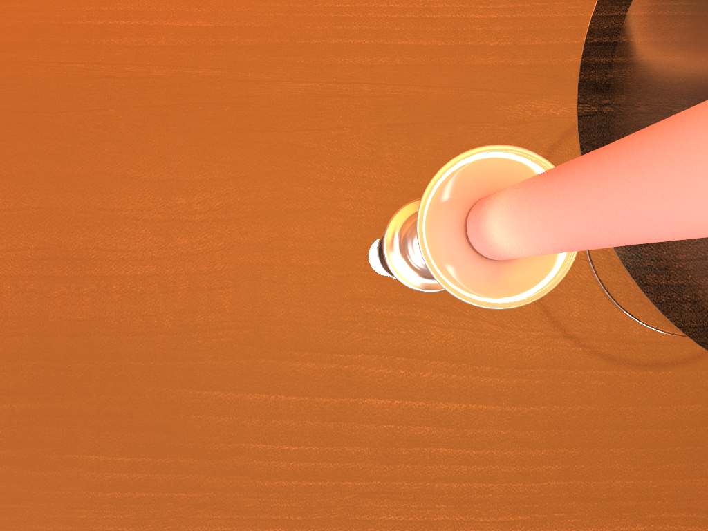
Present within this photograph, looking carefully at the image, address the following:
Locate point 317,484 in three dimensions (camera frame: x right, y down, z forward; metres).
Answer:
(-0.02, 0.10, 0.28)

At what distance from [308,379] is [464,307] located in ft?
0.26

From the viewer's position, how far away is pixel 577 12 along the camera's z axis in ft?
0.93

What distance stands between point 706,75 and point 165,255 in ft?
0.86

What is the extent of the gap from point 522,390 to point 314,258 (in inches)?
4.4

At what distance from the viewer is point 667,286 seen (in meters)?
0.28

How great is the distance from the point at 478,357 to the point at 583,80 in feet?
0.45

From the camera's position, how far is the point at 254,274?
282mm

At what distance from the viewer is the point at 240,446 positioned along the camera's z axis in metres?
0.28

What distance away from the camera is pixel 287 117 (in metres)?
0.28

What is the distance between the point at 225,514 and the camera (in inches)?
11.1

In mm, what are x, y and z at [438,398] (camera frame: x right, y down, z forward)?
(39, 61, 282)

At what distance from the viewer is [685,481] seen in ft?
0.92

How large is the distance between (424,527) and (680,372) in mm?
138

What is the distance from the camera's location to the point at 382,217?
0.28 metres

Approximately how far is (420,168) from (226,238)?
95mm

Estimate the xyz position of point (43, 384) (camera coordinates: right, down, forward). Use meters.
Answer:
(-0.14, 0.05, 0.28)

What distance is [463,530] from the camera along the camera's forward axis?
28cm
